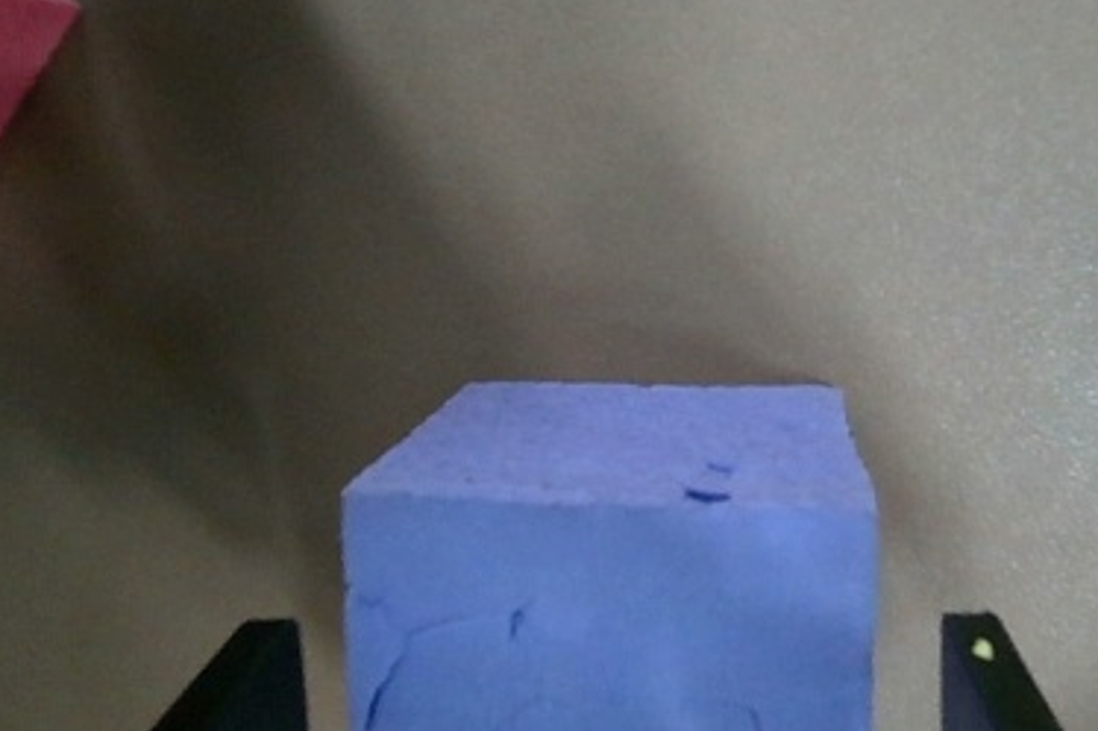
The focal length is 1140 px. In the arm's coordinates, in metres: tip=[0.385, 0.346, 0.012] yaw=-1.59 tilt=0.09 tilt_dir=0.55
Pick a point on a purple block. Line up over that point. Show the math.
Purple block: pixel (612, 691)
Going straight down, the gripper lands at: (625, 638)
Offset right in the image ≈ 0.003 m
Offset up in the image ≈ 0.011 m (as if seen from straight overhead; perspective puts the point's pixel below the landing spot)
Image right, in the arm's axes = (cos(yaw), sin(yaw)) = (cos(-1.59), sin(-1.59)) = (-0.019, -1.000)
Image up, in the arm's axes = (-sin(yaw), cos(yaw)) = (1.000, -0.019)
Move = offset right × image right + offset up × image up = 0.003 × (-0.019, -1.000) + 0.011 × (1.000, -0.019) = (0.011, -0.003) m
New position = tip + move = (0.385, 0.346) + (0.011, -0.003) = (0.396, 0.343) m
Length of the move = √(0.011² + (-0.003)²) = 0.011 m
Lined up before moving (within 0.02 m)? 0.011 < 0.02, so yes
